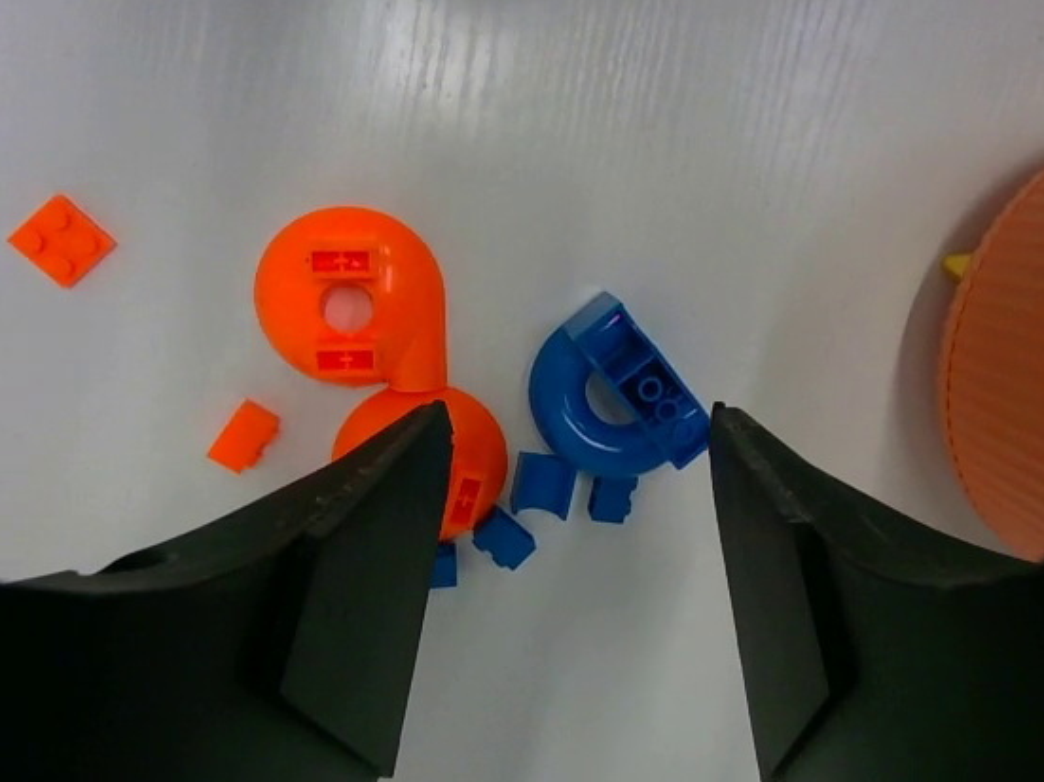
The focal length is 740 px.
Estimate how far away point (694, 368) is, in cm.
21.8
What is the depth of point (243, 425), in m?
0.190
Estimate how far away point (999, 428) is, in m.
0.188
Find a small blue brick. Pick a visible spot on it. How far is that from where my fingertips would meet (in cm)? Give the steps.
Where the fingertips would meet: pixel (577, 426), depth ~ 14.9 cm
Small blue brick: pixel (542, 485), depth ~ 21.1 cm
Forward = object depth - fingertip depth = 21.1 - 14.9 = 6.2 cm
Right of the fingertips ~ -1.3 cm
Down from the fingertips ~ 2.5 cm
Straight-line distance = sqrt(forward**2 + right**2 + down**2) = sqrt(6.2**2 + (-1.3)**2 + 2.5**2) = 6.8 cm
